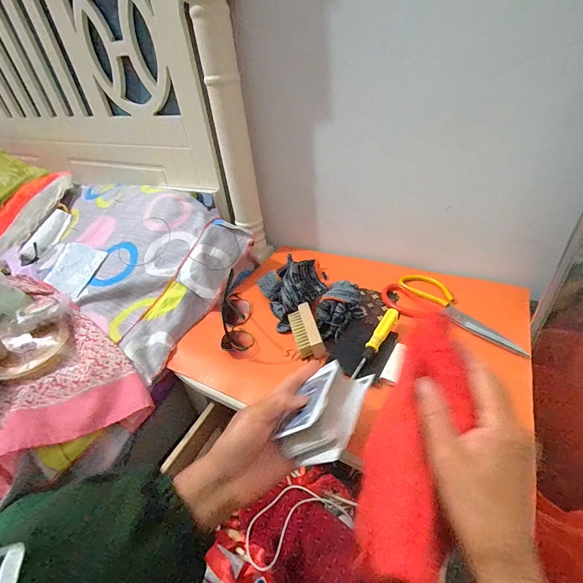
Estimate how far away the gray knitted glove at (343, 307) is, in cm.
51.8
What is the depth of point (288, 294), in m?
0.518
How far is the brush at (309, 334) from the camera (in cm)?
49.4
